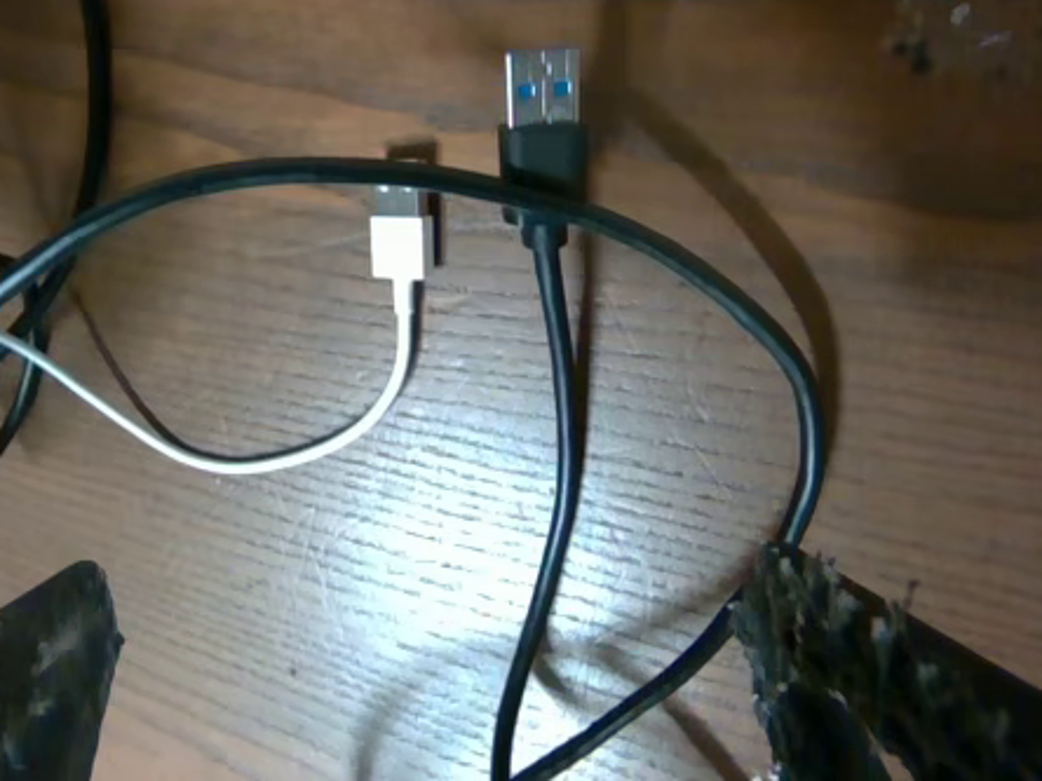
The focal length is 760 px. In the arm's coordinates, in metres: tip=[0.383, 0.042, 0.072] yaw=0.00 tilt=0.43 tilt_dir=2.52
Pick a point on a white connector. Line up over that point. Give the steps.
White connector: pixel (397, 238)
Going straight down, the gripper lands at: (539, 447)
Offset right in the picture ~ -0.031 m
Offset up in the picture ~ 0.046 m
Picture right, in the arm's axes = (cos(yaw), sin(yaw)) = (cos(0.00), sin(0.00)) = (1.000, 0.000)
Picture up, in the arm's axes = (-sin(yaw), cos(yaw)) = (0.000, 1.000)
Move = offset right * picture right + offset up * picture up = -0.031 * (1.000, 0.000) + 0.046 * (0.000, 1.000) = (-0.031, 0.046) m
Target = tip + move = (0.383, 0.042) + (-0.031, 0.046) = (0.352, 0.088) m
Distance to move = sqrt((-0.031)**2 + 0.046**2) = 0.055 m
Lined up to begin with (within 0.02 m)? 0.055 >= 0.02, so no
